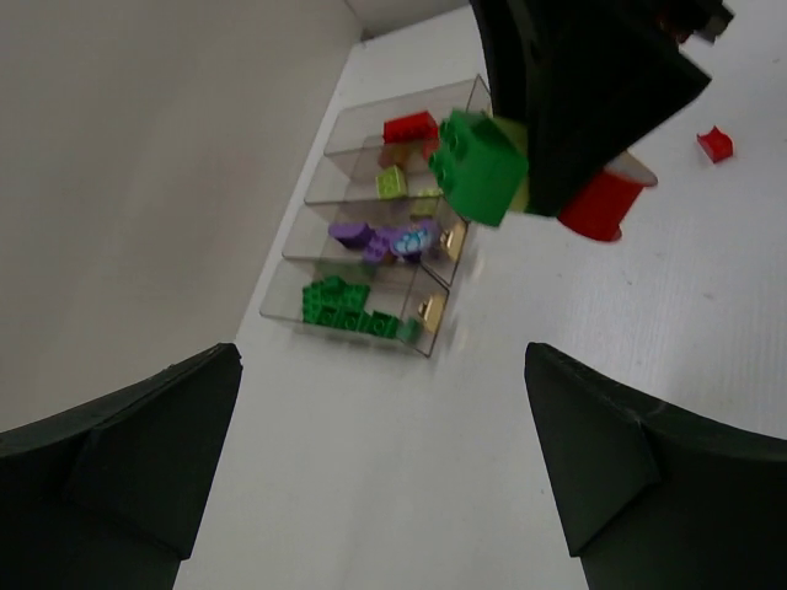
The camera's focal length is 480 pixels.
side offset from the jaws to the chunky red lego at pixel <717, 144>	287 millimeters right
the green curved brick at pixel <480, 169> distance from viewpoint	196 millimeters
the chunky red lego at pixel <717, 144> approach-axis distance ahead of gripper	286 millimeters
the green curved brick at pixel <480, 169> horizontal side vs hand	right
